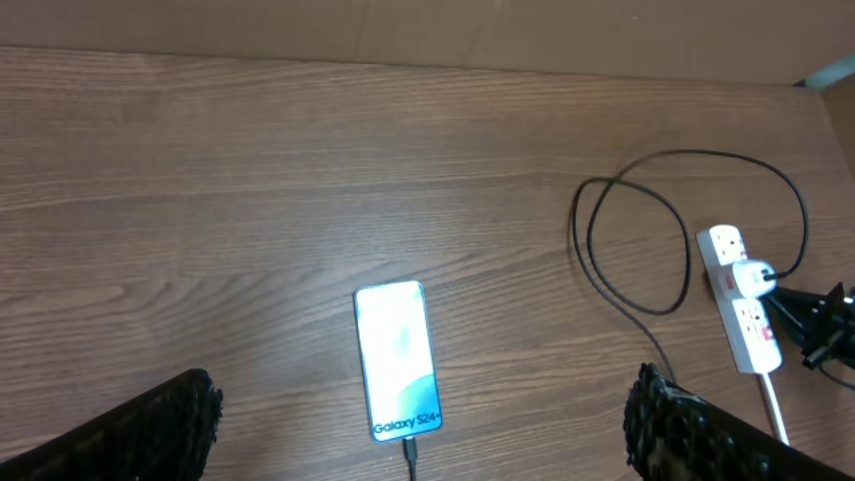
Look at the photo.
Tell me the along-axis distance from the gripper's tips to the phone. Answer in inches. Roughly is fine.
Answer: 11
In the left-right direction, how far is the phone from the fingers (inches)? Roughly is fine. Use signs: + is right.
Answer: -1
